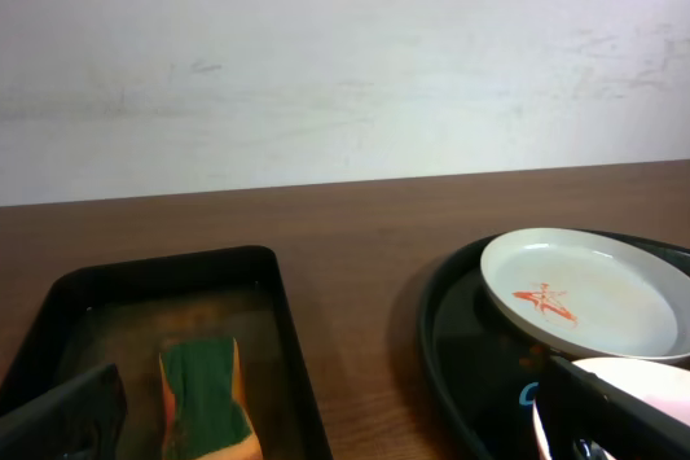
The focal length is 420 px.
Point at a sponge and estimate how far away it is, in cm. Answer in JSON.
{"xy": [210, 439], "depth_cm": 23.3}
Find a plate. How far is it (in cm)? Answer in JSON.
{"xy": [581, 289], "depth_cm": 39.7}
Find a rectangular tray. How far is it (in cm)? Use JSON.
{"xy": [123, 309], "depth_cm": 37.6}
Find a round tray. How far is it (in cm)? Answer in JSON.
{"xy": [483, 358], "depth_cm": 32.8}
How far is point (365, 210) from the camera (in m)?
0.556
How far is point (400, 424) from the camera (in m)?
0.279
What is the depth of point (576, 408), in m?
0.081
